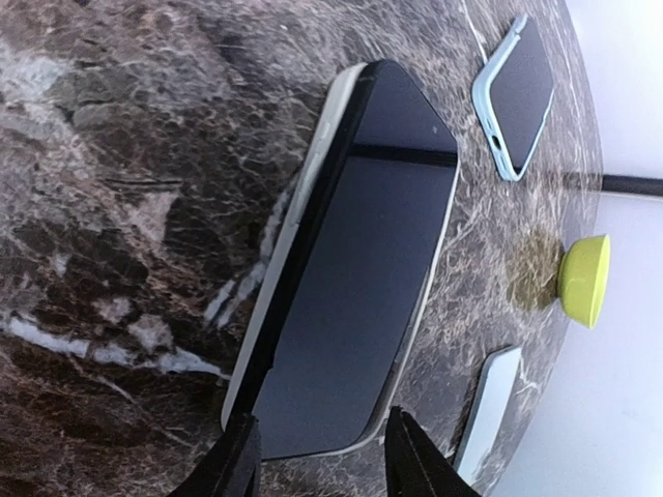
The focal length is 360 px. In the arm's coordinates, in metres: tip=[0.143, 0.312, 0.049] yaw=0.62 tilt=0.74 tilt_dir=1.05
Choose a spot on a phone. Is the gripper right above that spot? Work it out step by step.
Phone: at (344, 294)
Spot straight below the gripper: (283, 399)
Offset right in the image ≈ 0.025 m
Offset up in the image ≈ 0.032 m
Image right, in the arm's axes = (cos(yaw), sin(yaw)) = (cos(0.62), sin(0.62)) = (0.814, 0.581)
Image up, in the arm's axes = (-sin(yaw), cos(yaw)) = (-0.581, 0.814)
Move = offset right · image right + offset up · image up = 0.025 · (0.814, 0.581) + 0.032 · (-0.581, 0.814) = (0.002, 0.041) m
Goal = tip + move = (0.143, 0.312) + (0.002, 0.041) = (0.145, 0.353) m
Length of the move = √(0.002² + 0.041²) = 0.041 m
Lined up (within 0.02 m)? 0.041 ≥ 0.02, so no
